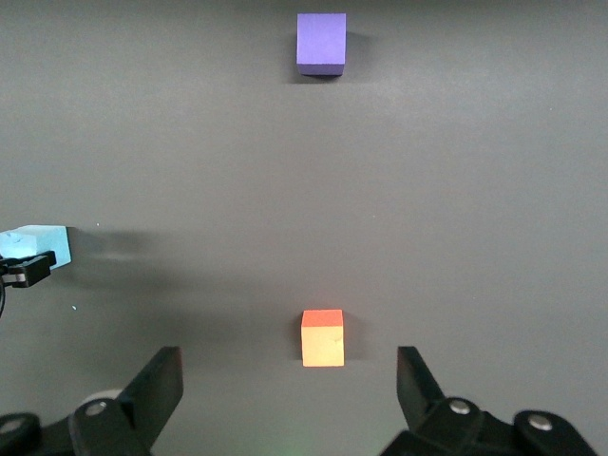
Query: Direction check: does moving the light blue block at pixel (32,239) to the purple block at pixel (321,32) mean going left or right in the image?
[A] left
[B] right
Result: B
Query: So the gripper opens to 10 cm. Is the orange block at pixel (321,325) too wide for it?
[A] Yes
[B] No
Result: B
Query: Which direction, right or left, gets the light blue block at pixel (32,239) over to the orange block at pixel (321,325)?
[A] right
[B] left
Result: A
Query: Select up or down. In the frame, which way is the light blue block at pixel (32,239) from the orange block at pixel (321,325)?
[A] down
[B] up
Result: B
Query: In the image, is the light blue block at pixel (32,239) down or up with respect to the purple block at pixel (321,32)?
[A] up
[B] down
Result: B
